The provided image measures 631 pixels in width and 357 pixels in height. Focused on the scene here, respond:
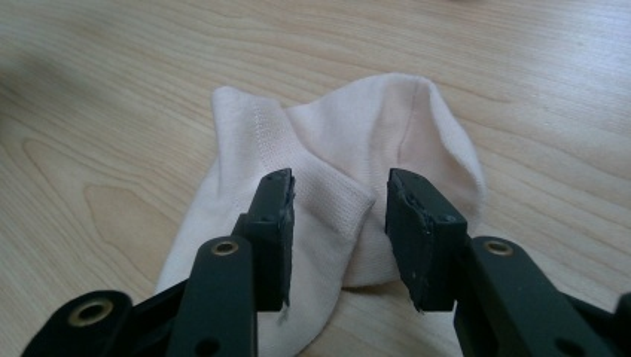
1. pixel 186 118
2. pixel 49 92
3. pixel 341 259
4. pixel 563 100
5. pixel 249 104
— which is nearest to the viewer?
pixel 341 259

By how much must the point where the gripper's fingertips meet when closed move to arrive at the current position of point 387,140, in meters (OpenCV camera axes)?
(0.016, -0.019, -0.003)

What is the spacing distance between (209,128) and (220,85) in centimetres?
2.9

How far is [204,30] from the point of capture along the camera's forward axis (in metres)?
0.199

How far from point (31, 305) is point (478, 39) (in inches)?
8.98

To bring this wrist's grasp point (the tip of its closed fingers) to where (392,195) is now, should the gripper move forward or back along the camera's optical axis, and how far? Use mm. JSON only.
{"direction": "back", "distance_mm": 25}

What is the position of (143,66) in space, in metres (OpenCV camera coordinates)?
(-0.101, -0.066, 0.190)

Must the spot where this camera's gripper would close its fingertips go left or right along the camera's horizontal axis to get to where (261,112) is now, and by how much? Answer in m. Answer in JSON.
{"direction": "left", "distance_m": 0.028}

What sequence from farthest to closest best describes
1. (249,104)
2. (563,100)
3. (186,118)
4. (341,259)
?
(186,118), (563,100), (249,104), (341,259)

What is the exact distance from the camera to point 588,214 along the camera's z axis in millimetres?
111

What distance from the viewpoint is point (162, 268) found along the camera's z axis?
0.367 feet

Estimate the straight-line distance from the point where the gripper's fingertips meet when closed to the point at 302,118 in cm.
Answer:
3.7

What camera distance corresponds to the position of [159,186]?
0.145 meters

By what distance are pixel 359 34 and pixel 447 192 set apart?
11.4cm

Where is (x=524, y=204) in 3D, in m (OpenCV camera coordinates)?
(0.076, 0.010, 0.116)

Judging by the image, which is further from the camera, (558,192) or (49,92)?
(49,92)

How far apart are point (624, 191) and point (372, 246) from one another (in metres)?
0.096

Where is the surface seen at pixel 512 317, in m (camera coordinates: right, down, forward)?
(0.030, 0.021, 0.049)

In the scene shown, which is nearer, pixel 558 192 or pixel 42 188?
pixel 558 192

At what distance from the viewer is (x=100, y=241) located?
0.135 metres

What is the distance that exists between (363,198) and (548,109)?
100 millimetres

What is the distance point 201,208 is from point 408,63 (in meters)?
0.118

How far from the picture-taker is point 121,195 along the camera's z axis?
0.145m

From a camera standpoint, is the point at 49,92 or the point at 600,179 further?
the point at 49,92

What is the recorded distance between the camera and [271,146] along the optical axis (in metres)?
0.112

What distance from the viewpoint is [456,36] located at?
6.44 inches

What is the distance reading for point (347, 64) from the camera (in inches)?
6.49
